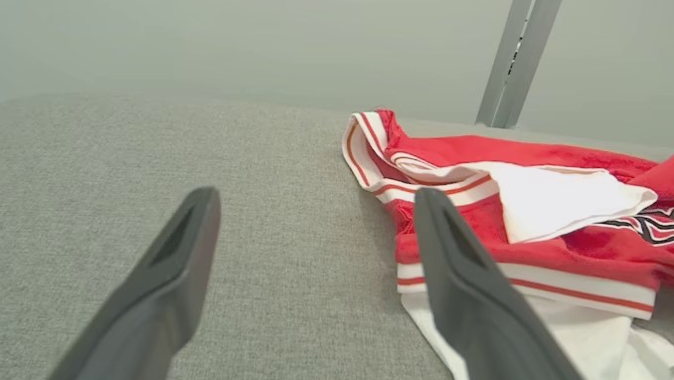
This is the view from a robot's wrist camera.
Query: I want to know how far point (266, 84) is from the camera. I need it in millimetres. Answer in a sentence.
Result: That's 801mm.
Query: I want to know how far point (307, 31) is from the camera. I need it in millimetres. Answer in a sentence.
Result: That's 761mm.
Query: I want to know how far point (151, 144) is from the camera. I need it in millimetres. Answer in a sentence.
Result: That's 384mm.
